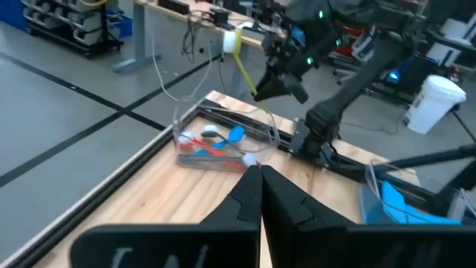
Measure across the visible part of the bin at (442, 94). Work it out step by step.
Real size ≈ 39.6 cm
Edge pixels: (420, 91), (442, 116)
Size in the image = √((442 - 420)² + (116 - 91)²) = 33 px
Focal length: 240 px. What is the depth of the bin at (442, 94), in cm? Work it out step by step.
Depth = focal length × real size / size in the image = 240 × 39.6 / 33 = 288.0 cm
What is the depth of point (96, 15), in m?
2.488
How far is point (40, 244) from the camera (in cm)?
38.2
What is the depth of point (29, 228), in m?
1.172
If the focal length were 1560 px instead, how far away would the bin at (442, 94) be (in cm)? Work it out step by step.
Depth = focal length × real size / size in the image = 1560 × 39.6 / 33 = 1872.0 cm
